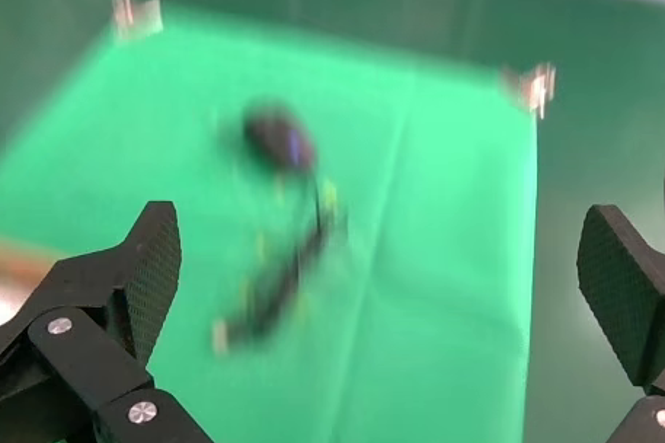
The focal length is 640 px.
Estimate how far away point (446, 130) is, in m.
0.664
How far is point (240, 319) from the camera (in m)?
0.509
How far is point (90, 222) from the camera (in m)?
0.559
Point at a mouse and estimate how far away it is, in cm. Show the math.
Position in the image: (277, 139)
Opposite edges: (246, 139), (310, 139)
Size in pixels = 310 - 246 = 64 px
Actual size ≈ 6.3 cm
Distance = focal length * actual size / size in pixels = 640 * 6.3 / 64 = 63.0 cm
